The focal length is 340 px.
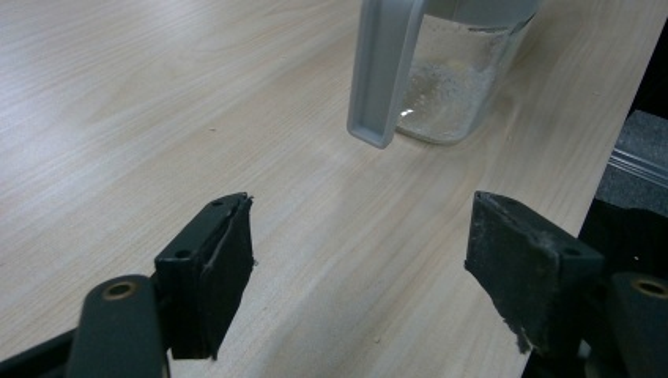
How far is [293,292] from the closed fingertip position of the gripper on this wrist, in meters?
0.049

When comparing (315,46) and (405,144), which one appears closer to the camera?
(405,144)

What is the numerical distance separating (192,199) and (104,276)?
0.047 meters

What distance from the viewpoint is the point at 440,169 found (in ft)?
0.591

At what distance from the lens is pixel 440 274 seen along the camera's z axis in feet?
0.470

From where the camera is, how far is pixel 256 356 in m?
0.122

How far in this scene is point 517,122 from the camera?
0.206 metres

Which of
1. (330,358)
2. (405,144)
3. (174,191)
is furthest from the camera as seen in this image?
(405,144)

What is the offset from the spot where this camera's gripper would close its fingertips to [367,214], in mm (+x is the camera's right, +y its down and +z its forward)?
(6, 5, 47)

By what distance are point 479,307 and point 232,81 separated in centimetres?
19.3

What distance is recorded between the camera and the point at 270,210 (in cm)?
16.1

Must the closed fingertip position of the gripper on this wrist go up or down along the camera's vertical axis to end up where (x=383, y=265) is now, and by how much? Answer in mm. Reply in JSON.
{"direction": "down", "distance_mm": 25}

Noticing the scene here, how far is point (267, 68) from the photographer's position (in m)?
0.234

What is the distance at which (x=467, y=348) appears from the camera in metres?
0.125

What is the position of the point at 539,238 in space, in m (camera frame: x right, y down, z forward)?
(0.043, 0.010, 0.072)

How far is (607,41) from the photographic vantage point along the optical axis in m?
0.270

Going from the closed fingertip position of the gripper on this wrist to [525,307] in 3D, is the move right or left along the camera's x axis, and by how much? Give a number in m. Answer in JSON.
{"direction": "right", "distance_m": 0.033}

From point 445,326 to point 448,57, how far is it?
11.5cm

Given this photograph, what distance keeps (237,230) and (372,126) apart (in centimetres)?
9.0

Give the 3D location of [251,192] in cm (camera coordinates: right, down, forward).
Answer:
(-4.1, 0.2, 16.7)

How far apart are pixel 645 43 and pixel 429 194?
0.829 feet

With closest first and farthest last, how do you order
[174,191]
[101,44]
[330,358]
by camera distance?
[330,358] → [174,191] → [101,44]

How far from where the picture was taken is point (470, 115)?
177 millimetres

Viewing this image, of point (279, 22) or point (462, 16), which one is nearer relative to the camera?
point (462, 16)

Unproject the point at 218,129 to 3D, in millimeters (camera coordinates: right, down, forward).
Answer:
(-66, -34, 194)

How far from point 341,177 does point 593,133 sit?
15.5cm
